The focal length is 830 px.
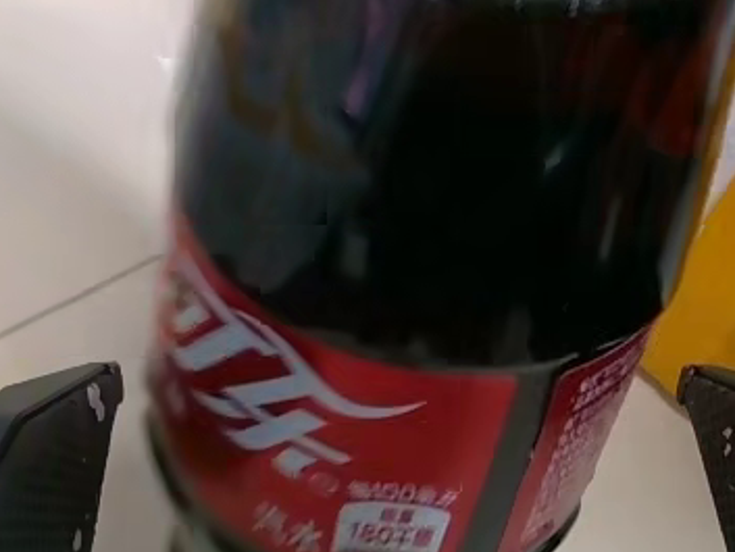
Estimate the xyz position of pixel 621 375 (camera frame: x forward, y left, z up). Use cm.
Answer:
(9.0, -2.7, -1.1)

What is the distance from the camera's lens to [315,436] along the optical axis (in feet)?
0.262

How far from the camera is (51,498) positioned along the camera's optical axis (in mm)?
77

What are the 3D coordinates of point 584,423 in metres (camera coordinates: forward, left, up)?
(0.088, -0.023, -0.016)

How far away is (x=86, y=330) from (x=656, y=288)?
0.423 ft

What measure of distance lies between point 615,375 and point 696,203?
0.065ft

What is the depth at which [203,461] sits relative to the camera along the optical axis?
90mm

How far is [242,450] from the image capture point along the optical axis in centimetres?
8.5

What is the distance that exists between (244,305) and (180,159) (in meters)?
0.018

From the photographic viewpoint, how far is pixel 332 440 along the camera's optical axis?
80 mm

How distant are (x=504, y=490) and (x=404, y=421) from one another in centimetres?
1.7

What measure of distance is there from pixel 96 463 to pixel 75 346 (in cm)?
9.0

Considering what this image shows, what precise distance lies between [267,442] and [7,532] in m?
0.026

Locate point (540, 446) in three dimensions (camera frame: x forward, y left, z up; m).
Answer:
(0.085, -0.018, -0.018)

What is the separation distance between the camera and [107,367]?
97 mm

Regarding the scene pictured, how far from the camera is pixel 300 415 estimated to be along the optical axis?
0.079 metres

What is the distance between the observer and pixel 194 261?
8.1 centimetres

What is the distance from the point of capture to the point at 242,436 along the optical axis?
8.4 centimetres
